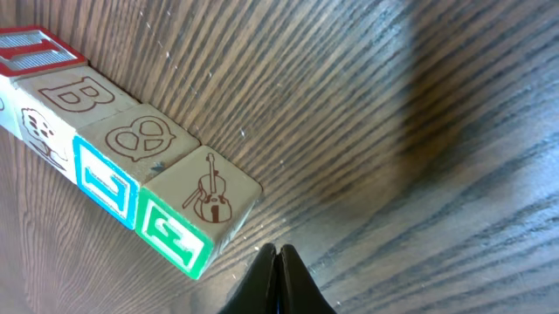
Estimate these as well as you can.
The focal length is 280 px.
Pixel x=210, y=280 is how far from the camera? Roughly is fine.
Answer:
It's roughly 163 mm from the lens.
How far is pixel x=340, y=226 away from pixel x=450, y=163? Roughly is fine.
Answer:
Roughly 42 mm in a straight line.
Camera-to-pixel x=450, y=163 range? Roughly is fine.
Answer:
74 mm from the camera.
